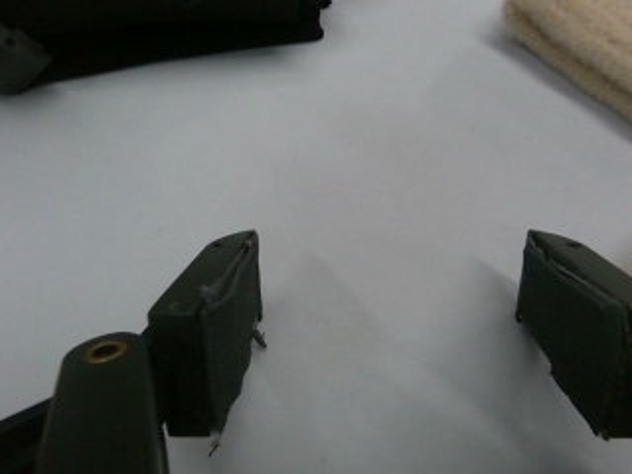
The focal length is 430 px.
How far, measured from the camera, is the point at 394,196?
12.5cm

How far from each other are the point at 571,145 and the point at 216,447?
0.13 m

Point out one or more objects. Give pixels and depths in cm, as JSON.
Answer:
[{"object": "black glove", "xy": [182, 24], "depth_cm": 16.5}]

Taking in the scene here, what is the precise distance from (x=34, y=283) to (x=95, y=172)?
3.7 cm

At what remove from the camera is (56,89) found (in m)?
0.16

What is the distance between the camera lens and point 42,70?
6.23 inches

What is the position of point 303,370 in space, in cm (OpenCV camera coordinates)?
(-0.3, 3.2, 10.2)

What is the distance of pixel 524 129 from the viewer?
0.13 metres

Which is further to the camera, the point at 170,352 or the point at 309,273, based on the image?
the point at 309,273

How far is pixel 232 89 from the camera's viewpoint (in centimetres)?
15.2

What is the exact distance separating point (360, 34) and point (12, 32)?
4.44 inches

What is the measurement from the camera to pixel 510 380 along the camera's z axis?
97 millimetres

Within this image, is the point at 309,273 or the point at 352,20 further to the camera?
the point at 352,20

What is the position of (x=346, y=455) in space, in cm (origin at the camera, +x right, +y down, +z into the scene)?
(0.7, 4.7, 9.2)

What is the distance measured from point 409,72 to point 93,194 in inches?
4.36

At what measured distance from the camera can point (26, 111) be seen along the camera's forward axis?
154 mm

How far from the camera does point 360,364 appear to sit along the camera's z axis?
10.2 centimetres
